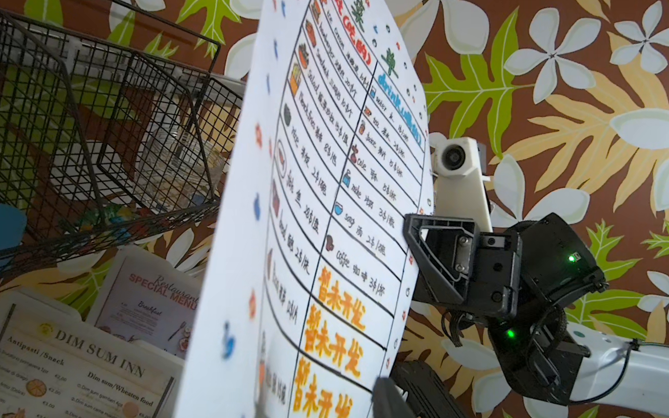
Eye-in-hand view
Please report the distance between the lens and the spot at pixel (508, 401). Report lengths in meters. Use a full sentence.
Seen from the camera, the spot at pixel (508, 401) lies at a depth of 0.745 m.

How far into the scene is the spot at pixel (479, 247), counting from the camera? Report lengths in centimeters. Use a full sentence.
Relative to the camera, the spot at pixel (479, 247) sits at a depth of 28.8 cm.

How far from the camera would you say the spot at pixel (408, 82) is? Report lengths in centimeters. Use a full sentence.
Along the camera's viewing axis, the spot at pixel (408, 82) is 23.9 cm out.

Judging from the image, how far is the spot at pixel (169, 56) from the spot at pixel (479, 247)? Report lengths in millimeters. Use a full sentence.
Between the spot at pixel (169, 56) and the spot at pixel (479, 247), the distance is 398 mm.

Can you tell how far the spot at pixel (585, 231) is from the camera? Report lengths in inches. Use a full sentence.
The z-distance from the camera to the spot at pixel (585, 231) is 25.4 in.

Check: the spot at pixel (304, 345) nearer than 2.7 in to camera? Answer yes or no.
No

